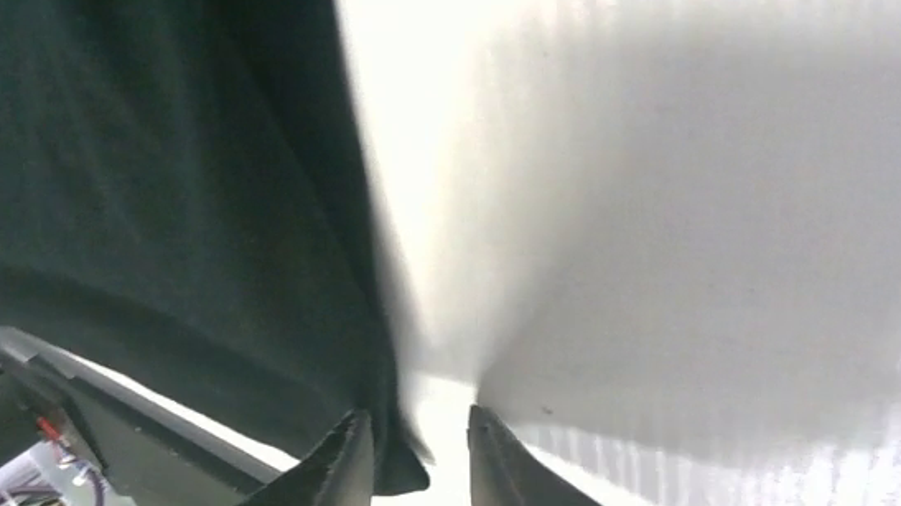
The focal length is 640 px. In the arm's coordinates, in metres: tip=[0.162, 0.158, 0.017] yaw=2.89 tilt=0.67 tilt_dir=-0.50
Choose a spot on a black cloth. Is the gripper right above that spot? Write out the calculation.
Black cloth: at (134, 178)
Going straight down, the gripper lands at: (452, 383)
Gap right in the image ≈ -0.093 m
Gap up in the image ≈ 0.033 m
Image right, in the arm's axes = (cos(yaw), sin(yaw)) = (cos(2.89), sin(2.89)) = (-0.969, 0.249)
Image up, in the arm's axes = (-sin(yaw), cos(yaw)) = (-0.249, -0.969)
Move = gap right × image right + gap up × image up = -0.093 × (-0.969, 0.249) + 0.033 × (-0.249, -0.969) = (0.082, -0.055) m
Goal = tip + move = (0.162, 0.158) + (0.082, -0.055) = (0.244, 0.103) m
Distance to move = √(0.082² + (-0.055)²) = 0.099 m
Lined up (within 0.02 m)? 0.099 ≥ 0.02, so no
